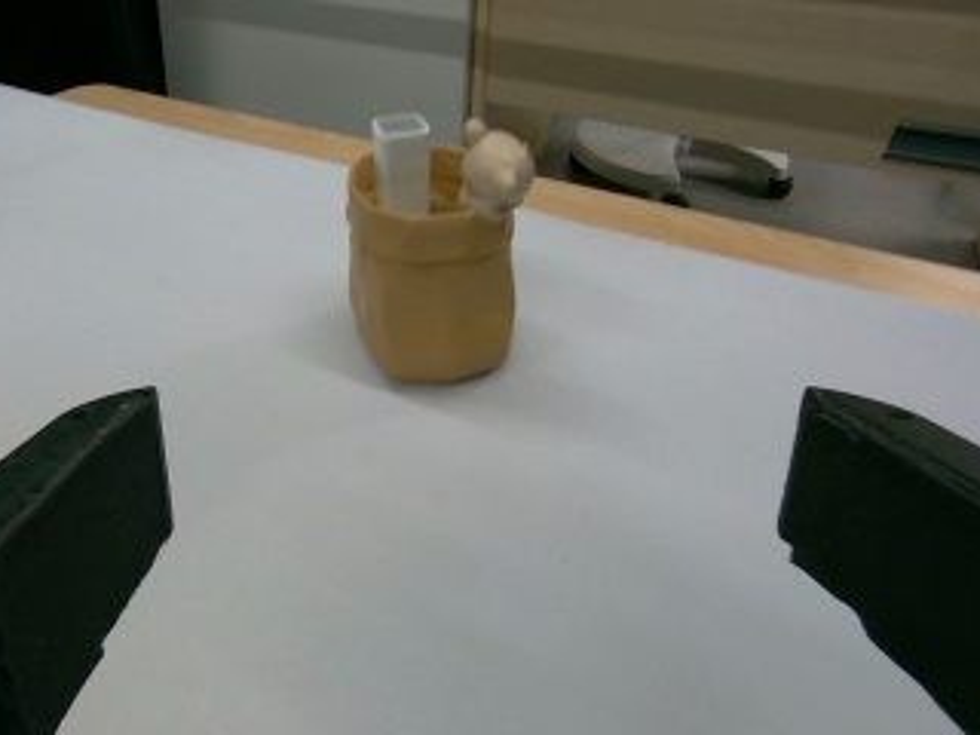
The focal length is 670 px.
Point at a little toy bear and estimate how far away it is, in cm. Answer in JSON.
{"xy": [497, 160], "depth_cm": 23.5}
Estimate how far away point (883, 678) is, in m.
0.19
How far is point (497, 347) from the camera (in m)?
0.28
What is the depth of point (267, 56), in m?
1.65
